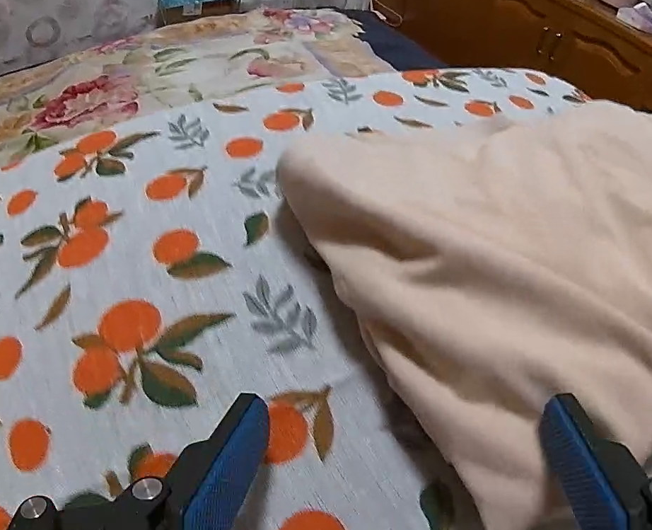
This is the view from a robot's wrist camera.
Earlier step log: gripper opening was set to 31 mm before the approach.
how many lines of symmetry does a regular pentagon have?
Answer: A regular pentagon has five lines of symmetry.
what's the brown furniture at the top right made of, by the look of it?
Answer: Wood, by the look of it
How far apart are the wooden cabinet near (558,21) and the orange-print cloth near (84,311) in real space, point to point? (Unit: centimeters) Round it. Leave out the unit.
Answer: 140
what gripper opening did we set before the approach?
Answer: It was set to 31 mm.
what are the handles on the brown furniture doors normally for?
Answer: Pulling the doors open
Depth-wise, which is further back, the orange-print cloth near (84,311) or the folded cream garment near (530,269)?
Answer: orange-print cloth
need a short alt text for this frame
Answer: Gripper over cream fabric on a patterned cloth
